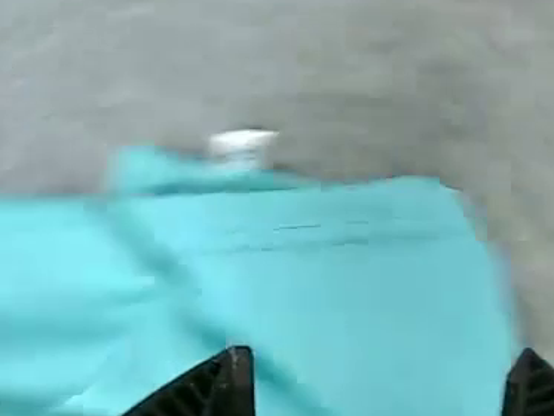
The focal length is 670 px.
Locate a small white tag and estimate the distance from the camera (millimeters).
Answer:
(242, 143), 265 millimeters

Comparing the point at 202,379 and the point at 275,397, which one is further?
the point at 275,397

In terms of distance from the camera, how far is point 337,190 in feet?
0.861

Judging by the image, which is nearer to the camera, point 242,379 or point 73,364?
point 242,379

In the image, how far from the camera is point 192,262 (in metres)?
0.251

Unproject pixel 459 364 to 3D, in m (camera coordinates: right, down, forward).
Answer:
(0.070, 0.060, 0.255)

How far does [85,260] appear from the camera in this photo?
248 mm

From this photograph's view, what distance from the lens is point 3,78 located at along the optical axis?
10.29 inches

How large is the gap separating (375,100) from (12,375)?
17.3 centimetres

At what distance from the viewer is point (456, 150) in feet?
0.900

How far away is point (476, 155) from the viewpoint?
10.81 inches

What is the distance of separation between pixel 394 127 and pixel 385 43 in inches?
1.39

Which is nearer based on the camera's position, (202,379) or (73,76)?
(202,379)

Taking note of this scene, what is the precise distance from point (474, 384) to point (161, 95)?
16.3cm

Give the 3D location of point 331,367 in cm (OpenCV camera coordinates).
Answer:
(2.1, 6.0, 24.9)

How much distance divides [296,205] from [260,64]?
59 mm

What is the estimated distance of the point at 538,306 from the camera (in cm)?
26.4

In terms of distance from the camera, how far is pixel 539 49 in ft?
0.945
